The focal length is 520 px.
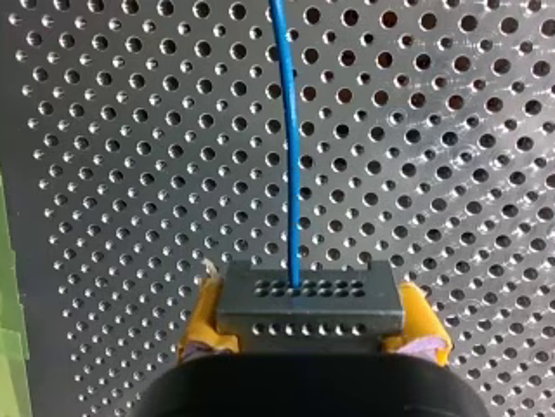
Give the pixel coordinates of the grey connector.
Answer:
(311, 301)

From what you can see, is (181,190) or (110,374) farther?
(110,374)

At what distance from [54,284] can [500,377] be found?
31.9 cm

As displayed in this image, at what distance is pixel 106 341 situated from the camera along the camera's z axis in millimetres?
394

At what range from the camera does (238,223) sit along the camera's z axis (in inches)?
13.22

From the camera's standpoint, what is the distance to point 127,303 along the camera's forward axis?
376 mm

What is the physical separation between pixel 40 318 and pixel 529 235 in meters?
0.345

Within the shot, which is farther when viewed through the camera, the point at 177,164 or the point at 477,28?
the point at 177,164

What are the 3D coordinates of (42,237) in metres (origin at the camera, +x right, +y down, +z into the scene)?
(-0.160, 0.020, 0.366)

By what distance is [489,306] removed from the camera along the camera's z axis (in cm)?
32.8

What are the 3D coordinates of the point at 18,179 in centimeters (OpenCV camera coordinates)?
(-16.9, -1.8, 35.2)

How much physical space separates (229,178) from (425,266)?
5.33 inches

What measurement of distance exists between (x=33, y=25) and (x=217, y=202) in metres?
0.144

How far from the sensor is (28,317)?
397 millimetres

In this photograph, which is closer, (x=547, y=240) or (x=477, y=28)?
(x=477, y=28)

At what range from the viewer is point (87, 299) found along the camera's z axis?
381mm

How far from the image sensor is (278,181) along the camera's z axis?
0.319 metres

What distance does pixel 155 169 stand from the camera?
33.1cm
